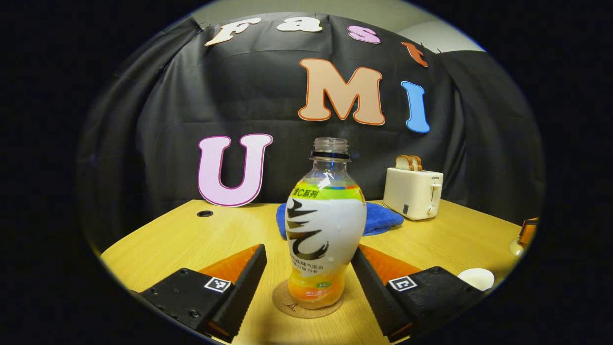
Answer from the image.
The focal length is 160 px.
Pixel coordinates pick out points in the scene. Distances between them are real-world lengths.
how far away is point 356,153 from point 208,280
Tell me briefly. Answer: My estimate is 572 millimeters.
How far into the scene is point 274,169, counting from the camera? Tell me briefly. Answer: Roughly 545 millimeters.
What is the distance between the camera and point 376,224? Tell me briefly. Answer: 317 millimeters from the camera.
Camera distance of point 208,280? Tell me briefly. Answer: That's 59 millimeters.
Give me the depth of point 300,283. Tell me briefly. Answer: Estimated at 111 millimeters.
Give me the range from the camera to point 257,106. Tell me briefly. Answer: Around 499 millimeters.
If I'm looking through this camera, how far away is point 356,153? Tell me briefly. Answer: That's 555 millimeters.
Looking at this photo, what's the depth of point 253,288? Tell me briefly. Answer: Roughly 84 millimeters from the viewpoint.
